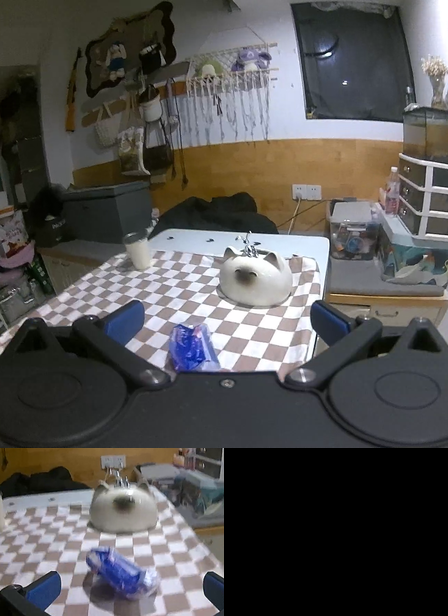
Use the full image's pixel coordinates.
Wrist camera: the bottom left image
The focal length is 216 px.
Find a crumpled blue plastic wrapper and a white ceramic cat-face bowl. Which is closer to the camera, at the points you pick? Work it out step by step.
Crumpled blue plastic wrapper: at (122, 574), depth ≈ 31.8 cm
White ceramic cat-face bowl: at (123, 509), depth ≈ 50.7 cm
Compare the depths: 31.8 < 50.7
Answer: crumpled blue plastic wrapper
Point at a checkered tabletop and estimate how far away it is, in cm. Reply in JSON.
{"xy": [31, 552], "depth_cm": 45.3}
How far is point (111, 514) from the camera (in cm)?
51.2
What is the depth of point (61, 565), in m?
0.409
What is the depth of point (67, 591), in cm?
33.8
